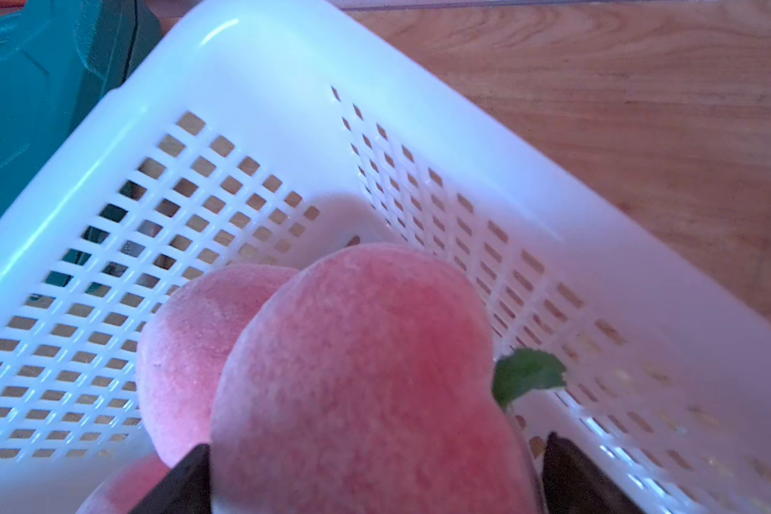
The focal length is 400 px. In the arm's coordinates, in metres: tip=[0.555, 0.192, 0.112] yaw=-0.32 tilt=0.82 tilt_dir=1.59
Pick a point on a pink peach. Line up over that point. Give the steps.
Pink peach: pixel (366, 380)
Spot straight below the gripper: (384, 463)
Error right in the image ≈ 0.008 m (measured parallel to the ground, though from here the point appears left of the landing spot)
Error up in the image ≈ 0.018 m
Image right, in the arm's axes = (cos(yaw), sin(yaw)) = (cos(-0.32), sin(-0.32)) = (0.949, -0.315)
Image up, in the arm's axes = (-sin(yaw), cos(yaw)) = (0.315, 0.949)
Move = error right × image right + error up × image up = 0.008 × (0.949, -0.315) + 0.018 × (0.315, 0.949) = (0.013, 0.015) m
Target = tip + move = (0.555, 0.192) + (0.013, 0.015) = (0.568, 0.207) m
Length of the move = √(0.013² + 0.015²) = 0.01985 m
Lined up before the move (within 0.02 m)? 0.01985 < 0.02, so yes
